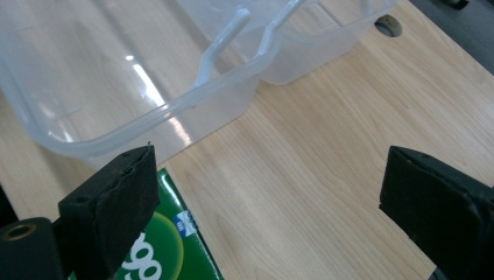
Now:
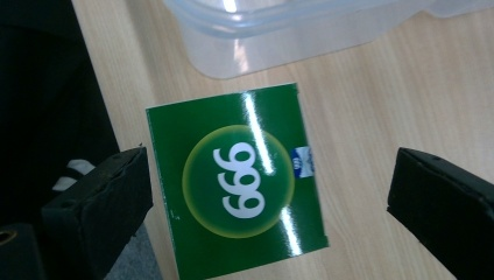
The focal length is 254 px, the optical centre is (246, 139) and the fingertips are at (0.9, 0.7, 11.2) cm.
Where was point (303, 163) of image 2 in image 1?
[186, 224]
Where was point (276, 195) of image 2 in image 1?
[170, 258]
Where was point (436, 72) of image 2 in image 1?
[301, 119]
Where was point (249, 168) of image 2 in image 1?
[142, 243]
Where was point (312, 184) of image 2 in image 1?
[198, 240]
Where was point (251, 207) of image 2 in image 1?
[150, 275]
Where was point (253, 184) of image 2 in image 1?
[148, 255]
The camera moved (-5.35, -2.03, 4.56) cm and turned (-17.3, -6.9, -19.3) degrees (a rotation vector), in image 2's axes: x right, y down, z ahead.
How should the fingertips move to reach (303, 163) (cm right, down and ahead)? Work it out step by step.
Same point in image 1: (186, 224)
Lens distortion: small
Corrected for the turn = (186, 224) rotated by (17.3, 6.9, 19.3) degrees = (208, 127)
Parallax in x = 208 - 303 = -95 px
Pixels from centre = 208 - 246 = -38 px
Depth = (focal length * move right - pixels from centre * move ahead) / parallax = (254 * (-5.35) - (-38) * 4.56) / (-95) = (-1358.9 - (-173.28)) / (-95) = -1185.62 / (-95) = 12.5 cm
Right of the camera = (x - centre x) * depth / focal length = (303 - 246) * 12.5 / 254 = 2.8 cm
Down from the camera = (y - centre y) * depth / focal length = (163 - 139) * 12.5 / 254 = 1.2 cm
Offset = (right, down, depth) - fingertips = (2.8, 1.2, 12.5) - (0.9, 0.7, 11.2) = (1.9, 0.5, 1.3) cm
Would closing now pinch that exact spot? maybe
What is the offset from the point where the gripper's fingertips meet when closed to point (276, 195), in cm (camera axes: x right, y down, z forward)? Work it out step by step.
Same point in image 1: (170, 258)
Lens distortion: small
Corrected for the turn = (170, 258) rotated by (17.3, 6.9, 19.3) degrees = (187, 150)
Parallax in x = 187 - 276 = -89 px
Pixels from centre = 187 - 246 = -59 px
Depth = (focal length * move right - pixels from centre * move ahead) / parallax = (254 * (-5.35) - (-59) * 4.56) / (-89) = (-1358.9 - (-269.04)) / (-89) = -1089.86 / (-89) = 12.2 cm
Right of the camera = (x - centre x) * depth / focal length = (276 - 246) * 12.2 / 254 = 1.4 cm
Down from the camera = (y - centre y) * depth / focal length = (195 - 139) * 12.2 / 254 = 2.7 cm
Offset = (right, down, depth) - fingertips = (1.4, 2.7, 12.2) - (0.9, 0.7, 11.2) = (0.5, 2.0, 1.0) cm
Would closing now pinch that exact spot? no
